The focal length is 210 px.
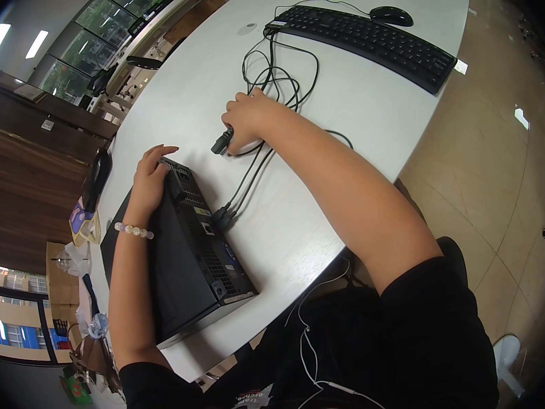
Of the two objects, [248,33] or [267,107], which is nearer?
[267,107]

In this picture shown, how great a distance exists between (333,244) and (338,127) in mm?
172

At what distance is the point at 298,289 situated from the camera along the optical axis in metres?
0.271

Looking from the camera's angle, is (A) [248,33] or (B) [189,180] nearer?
(B) [189,180]

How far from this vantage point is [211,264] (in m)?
0.254

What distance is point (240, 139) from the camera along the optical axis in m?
0.289

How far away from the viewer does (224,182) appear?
36.7cm

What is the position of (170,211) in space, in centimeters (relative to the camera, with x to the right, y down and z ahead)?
(-14.7, 1.0, 27.6)

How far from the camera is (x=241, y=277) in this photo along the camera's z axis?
0.289 metres

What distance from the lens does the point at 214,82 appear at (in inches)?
18.60

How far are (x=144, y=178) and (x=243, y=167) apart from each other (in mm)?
170

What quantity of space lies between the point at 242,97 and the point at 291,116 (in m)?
0.128

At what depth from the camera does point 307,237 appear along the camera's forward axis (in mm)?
281

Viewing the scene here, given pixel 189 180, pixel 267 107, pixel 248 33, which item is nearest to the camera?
pixel 267 107

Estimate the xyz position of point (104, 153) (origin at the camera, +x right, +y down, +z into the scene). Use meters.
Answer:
(-0.701, -0.216, 0.644)

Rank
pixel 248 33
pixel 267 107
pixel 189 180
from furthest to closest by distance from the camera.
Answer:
pixel 248 33
pixel 189 180
pixel 267 107

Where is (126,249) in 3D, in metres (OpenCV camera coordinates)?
(-0.201, 0.063, 0.234)

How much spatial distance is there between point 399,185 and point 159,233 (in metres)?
0.575

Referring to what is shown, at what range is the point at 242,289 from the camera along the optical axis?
266 millimetres

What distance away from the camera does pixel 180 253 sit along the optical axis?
0.250 m

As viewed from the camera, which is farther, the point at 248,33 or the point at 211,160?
the point at 248,33

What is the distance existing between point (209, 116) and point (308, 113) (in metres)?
0.246

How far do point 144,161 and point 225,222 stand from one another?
16.6 cm
